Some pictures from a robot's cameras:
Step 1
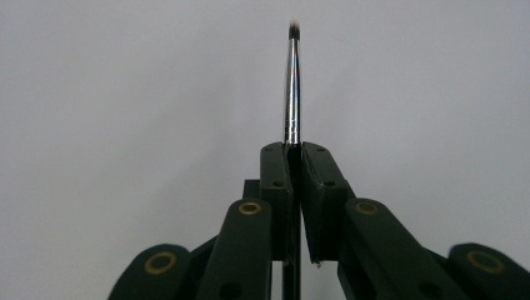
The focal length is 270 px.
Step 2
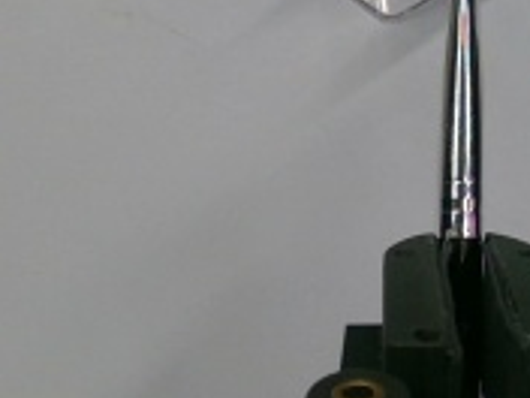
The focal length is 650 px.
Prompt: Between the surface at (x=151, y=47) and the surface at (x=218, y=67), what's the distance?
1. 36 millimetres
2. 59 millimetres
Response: 1.

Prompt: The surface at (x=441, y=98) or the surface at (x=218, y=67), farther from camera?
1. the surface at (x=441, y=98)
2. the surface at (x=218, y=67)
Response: 2.

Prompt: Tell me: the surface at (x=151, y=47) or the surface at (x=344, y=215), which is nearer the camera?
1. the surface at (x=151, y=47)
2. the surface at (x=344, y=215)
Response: 2.

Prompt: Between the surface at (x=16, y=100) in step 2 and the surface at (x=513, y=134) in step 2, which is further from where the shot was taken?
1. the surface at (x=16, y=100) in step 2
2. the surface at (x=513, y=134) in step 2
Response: 1.

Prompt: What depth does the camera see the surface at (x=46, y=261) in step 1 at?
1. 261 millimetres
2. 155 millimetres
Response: 2.

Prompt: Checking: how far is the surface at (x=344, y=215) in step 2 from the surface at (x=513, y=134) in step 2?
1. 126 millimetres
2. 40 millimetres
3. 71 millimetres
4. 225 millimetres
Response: 3.

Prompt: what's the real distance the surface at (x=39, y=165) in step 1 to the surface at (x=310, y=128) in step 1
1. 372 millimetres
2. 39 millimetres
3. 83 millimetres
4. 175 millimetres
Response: 4.

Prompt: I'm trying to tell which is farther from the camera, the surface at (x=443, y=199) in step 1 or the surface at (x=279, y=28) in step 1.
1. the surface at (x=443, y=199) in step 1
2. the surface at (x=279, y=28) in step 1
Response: 2.

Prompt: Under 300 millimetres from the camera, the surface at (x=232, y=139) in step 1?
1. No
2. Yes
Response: 2.

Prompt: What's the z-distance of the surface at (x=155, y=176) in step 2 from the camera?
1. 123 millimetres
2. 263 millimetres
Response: 2.

